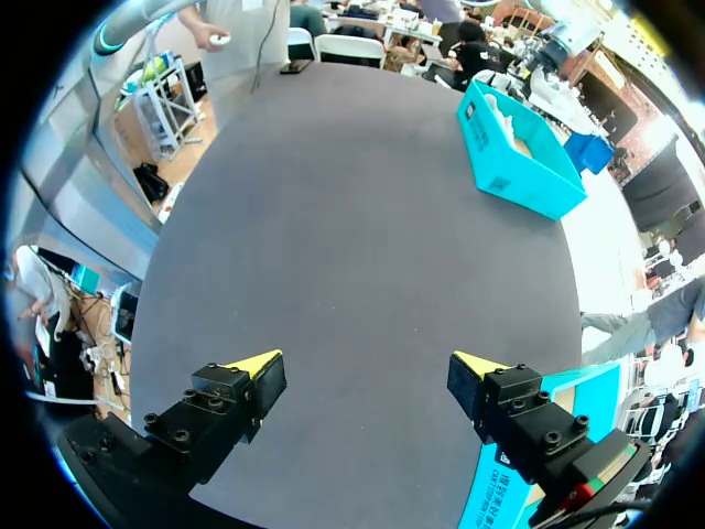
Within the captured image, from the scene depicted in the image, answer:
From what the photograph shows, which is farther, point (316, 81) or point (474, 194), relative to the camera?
point (316, 81)

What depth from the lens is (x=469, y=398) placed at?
0.265 ft

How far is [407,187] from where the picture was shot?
428mm

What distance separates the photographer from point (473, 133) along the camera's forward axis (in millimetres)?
481

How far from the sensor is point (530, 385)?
6.0 cm

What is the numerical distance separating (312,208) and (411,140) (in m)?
0.31

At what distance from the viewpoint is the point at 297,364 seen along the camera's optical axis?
11.59 inches

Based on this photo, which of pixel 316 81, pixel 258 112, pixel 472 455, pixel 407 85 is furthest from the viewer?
pixel 407 85

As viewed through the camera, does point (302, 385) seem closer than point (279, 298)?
Yes

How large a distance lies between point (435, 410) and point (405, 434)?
0.06 metres

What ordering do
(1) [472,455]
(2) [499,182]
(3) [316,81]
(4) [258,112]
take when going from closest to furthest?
1. (1) [472,455]
2. (2) [499,182]
3. (4) [258,112]
4. (3) [316,81]

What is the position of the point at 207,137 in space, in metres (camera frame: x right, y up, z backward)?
(-1.337, 1.118, -1.348)

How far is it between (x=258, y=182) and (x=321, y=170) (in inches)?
4.90

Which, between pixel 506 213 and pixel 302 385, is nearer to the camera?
pixel 302 385

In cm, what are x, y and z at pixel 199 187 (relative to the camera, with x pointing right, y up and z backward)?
(-34.4, 17.1, -36.1)

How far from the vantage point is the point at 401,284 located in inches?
14.09

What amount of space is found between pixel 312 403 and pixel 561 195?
674mm

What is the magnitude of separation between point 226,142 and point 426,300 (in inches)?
21.82

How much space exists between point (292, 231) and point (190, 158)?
1.76 metres

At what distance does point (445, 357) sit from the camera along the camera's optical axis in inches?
12.93

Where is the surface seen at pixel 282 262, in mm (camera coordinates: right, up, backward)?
(-131, 13, -340)

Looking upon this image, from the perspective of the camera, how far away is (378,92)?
0.56 m

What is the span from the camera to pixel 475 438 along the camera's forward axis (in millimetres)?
285
